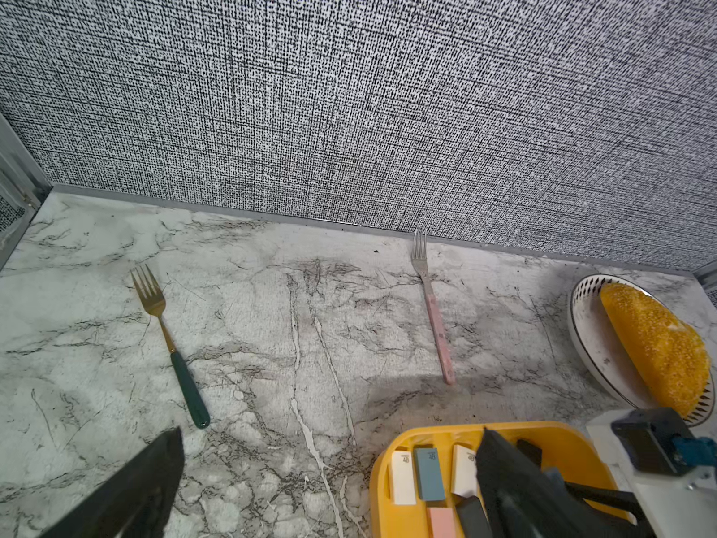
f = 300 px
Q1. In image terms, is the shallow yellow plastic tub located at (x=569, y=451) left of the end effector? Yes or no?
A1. No.

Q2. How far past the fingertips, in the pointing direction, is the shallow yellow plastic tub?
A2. About 5.4 inches, forward only.

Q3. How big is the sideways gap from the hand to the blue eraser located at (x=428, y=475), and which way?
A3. 4.2 inches right to line up with the blue eraser located at (x=428, y=475).

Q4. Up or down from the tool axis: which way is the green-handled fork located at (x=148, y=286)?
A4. In gripper coordinates, the vertical direction toward the green-handled fork located at (x=148, y=286) is down.

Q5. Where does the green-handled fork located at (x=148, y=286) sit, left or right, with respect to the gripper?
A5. Hmm, left.

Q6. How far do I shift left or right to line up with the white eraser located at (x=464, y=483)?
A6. Roughly 1.5 inches right for the white eraser located at (x=464, y=483).

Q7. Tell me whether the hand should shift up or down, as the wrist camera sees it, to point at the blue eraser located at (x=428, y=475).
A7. Shift down, then it points at the blue eraser located at (x=428, y=475).

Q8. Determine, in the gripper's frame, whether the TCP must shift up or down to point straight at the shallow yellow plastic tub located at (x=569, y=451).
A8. In gripper coordinates, the vertical direction toward the shallow yellow plastic tub located at (x=569, y=451) is down.

